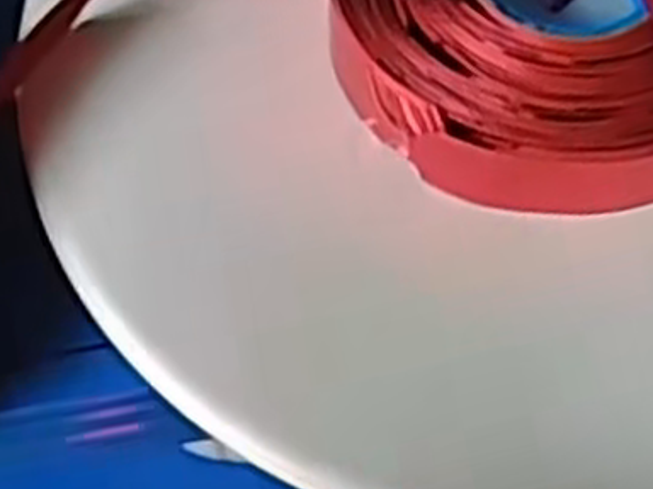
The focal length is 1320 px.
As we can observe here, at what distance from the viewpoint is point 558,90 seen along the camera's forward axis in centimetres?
45.9

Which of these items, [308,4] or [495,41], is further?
[308,4]

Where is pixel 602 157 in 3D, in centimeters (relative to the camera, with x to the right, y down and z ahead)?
(9.7, -3.1, 45.3)

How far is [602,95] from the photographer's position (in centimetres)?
45.9

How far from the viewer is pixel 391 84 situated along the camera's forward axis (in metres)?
0.46

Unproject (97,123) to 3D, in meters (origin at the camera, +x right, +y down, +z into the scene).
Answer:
(-0.084, -0.045, 0.492)

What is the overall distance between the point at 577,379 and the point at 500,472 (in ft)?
0.16

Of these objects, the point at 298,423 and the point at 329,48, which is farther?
the point at 329,48

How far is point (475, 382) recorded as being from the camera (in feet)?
1.58

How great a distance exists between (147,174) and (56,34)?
0.07m

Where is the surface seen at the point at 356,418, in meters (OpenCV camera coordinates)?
(0.011, 0.061, 0.467)

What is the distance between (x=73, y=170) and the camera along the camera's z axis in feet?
1.59

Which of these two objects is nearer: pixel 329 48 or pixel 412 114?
pixel 412 114

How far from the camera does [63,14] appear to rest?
513 mm

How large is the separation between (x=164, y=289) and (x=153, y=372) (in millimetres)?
31

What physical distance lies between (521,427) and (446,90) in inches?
4.85

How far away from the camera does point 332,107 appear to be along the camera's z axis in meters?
0.51

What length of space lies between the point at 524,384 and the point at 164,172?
15.4 centimetres

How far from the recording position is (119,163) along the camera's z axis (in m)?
0.49

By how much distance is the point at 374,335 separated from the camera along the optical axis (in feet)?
1.61

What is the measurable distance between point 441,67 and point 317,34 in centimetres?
6.8
